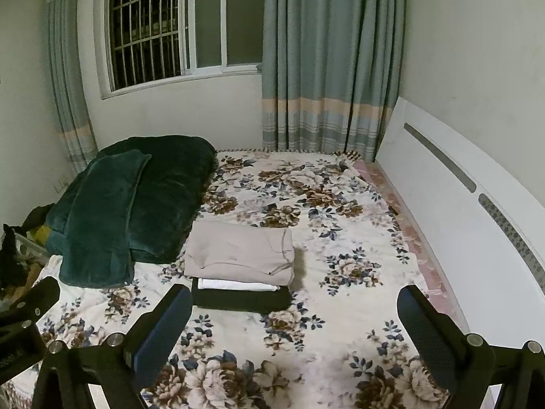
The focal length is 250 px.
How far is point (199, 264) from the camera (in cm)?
63.7
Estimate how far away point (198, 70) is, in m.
1.445
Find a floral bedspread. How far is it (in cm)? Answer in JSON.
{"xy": [332, 371], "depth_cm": 55.6}
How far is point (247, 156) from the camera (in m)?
1.410
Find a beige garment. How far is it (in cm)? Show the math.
Pixel: (220, 249)
Endpoints: (186, 247), (294, 258)
Span in pixels = √((294 - 186)² + (258 - 247)²) = 109 px
True span ≈ 30.5 cm
Distance from the camera = focal length · true span / span in pixels = 250 · 30.5 / 109 = 70.0 cm
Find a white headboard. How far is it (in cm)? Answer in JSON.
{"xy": [507, 244], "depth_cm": 55.8}
